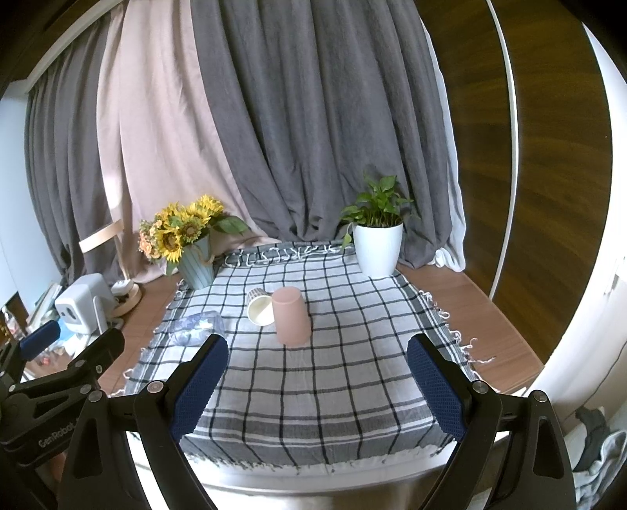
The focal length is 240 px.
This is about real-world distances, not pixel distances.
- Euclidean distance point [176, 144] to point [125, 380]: 68.6cm
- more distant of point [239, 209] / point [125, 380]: point [239, 209]
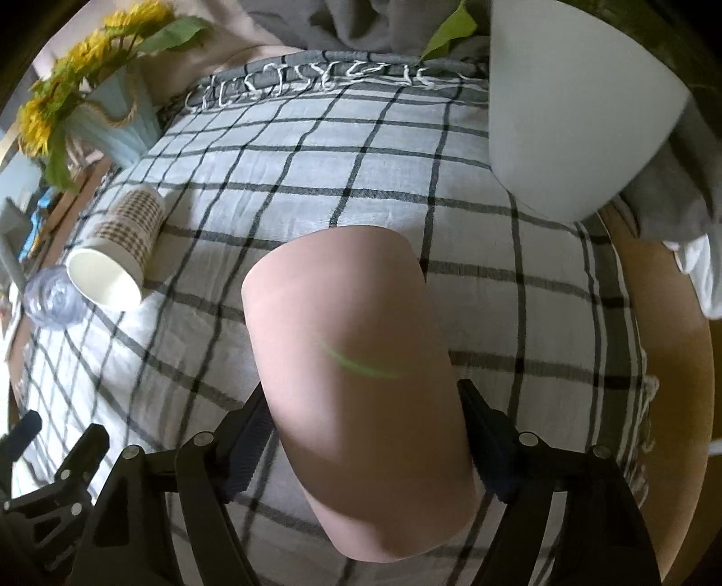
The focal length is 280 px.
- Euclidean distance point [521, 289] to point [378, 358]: 11.7cm
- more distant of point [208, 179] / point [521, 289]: point [208, 179]
